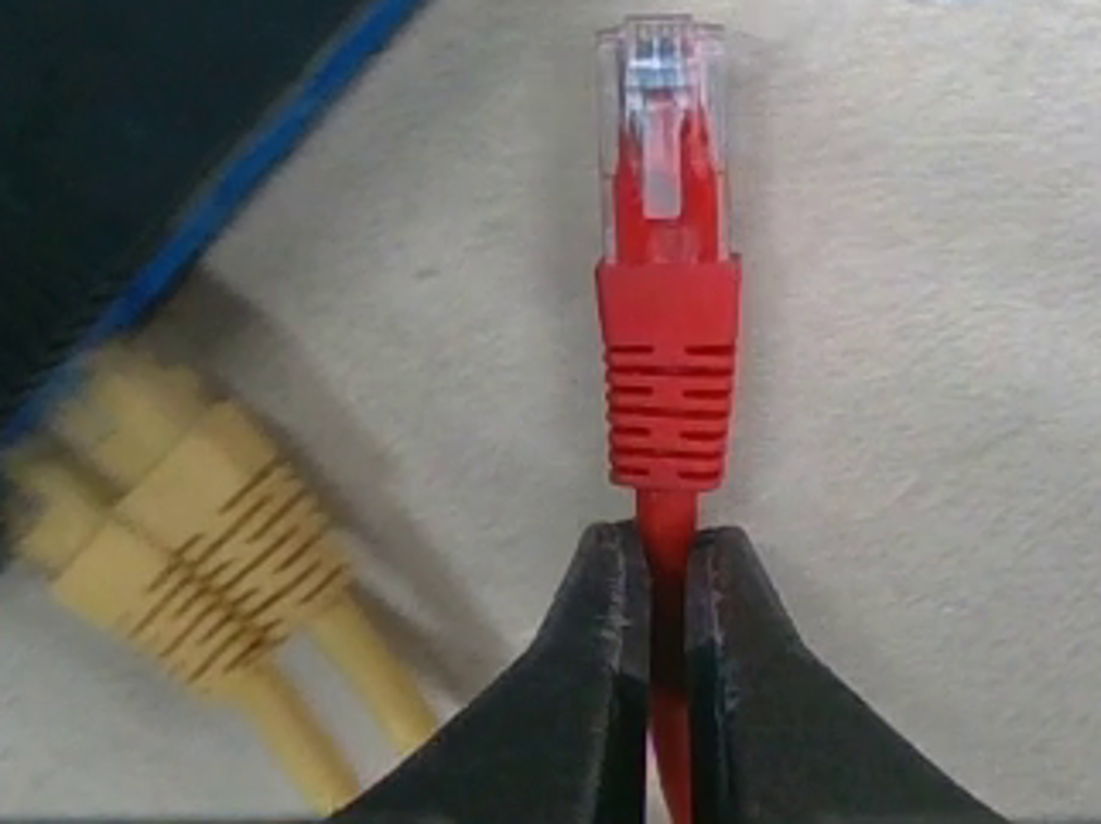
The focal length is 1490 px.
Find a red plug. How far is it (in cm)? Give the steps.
Position in the image: (665, 244)
Endpoints: (608, 443), (728, 434)
Size in pixels = √((728 - 608)² + (443 - 434)²) = 120 px
Real size ≈ 1.1 cm
Distance = focal length · real size / size in pixels = 1490 · 1.1 / 120 = 13.7 cm
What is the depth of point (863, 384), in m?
0.155
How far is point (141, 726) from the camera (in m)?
0.178
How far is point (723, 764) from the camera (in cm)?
8.8
